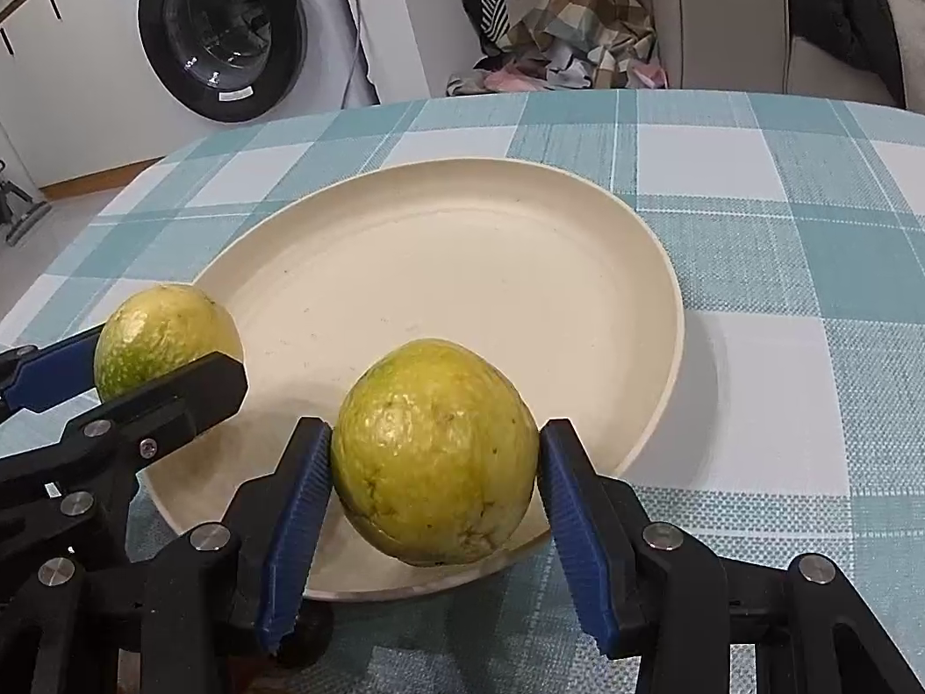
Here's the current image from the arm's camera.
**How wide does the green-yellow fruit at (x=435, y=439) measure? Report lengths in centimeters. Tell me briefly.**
That'd be about 4.4 centimetres.

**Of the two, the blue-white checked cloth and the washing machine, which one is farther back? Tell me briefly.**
The washing machine is farther.

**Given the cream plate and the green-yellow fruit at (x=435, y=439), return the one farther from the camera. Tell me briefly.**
That's the cream plate.

